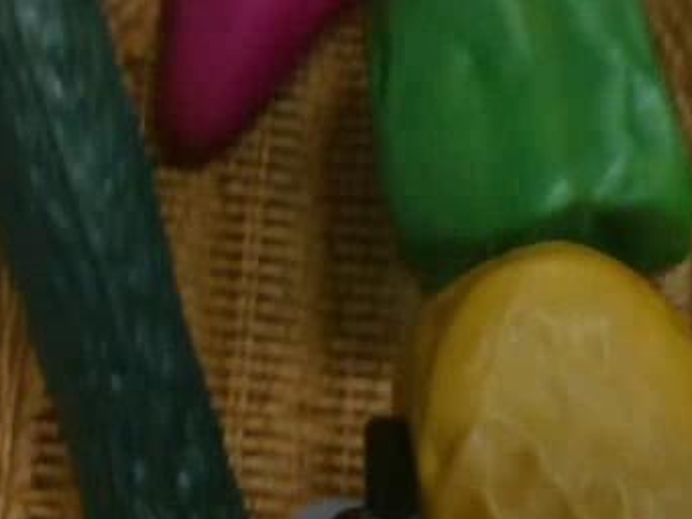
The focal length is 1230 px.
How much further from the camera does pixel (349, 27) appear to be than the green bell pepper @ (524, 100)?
85 millimetres
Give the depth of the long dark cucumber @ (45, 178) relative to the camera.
244 millimetres
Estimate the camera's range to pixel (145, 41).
328 millimetres
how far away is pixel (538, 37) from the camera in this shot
252 millimetres
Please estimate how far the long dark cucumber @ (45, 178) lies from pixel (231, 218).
92 millimetres
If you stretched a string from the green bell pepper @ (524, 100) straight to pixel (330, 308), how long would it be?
95 millimetres
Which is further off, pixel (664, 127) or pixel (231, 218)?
pixel (231, 218)
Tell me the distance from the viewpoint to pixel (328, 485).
312 millimetres
